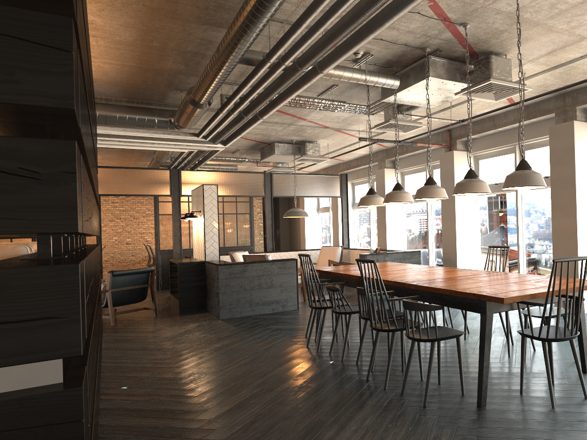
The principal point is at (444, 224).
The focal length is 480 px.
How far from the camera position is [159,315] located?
7578 millimetres

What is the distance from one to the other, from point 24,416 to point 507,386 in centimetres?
299

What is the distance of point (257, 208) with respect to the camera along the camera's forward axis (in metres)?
16.0

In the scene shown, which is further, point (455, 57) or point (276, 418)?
point (455, 57)

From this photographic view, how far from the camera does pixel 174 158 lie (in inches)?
398

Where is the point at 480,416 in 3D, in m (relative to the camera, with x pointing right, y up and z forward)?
(0.24, -1.28, 3.17)

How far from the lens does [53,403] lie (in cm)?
145

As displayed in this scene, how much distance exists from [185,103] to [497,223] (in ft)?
17.3

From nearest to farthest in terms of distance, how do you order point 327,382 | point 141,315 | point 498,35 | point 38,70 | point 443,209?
point 38,70, point 327,382, point 498,35, point 141,315, point 443,209

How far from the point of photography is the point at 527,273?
26.6 feet

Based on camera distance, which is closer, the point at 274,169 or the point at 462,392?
the point at 462,392

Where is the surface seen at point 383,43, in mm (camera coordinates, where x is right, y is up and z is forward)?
(-614, 1791, 4716)

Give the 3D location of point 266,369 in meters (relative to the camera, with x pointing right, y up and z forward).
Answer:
(-1.65, -1.34, 4.44)

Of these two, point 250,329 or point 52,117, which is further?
point 250,329

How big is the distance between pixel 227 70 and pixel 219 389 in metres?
2.84

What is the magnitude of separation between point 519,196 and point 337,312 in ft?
14.4

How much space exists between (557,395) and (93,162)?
12.5 feet

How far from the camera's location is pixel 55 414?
145 cm

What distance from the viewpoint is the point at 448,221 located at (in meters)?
9.03

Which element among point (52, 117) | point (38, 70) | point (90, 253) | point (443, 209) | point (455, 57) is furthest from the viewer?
point (443, 209)

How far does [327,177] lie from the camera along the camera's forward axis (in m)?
12.4

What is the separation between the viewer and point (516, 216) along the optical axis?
8.16 metres

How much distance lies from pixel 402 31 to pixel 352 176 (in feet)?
30.1
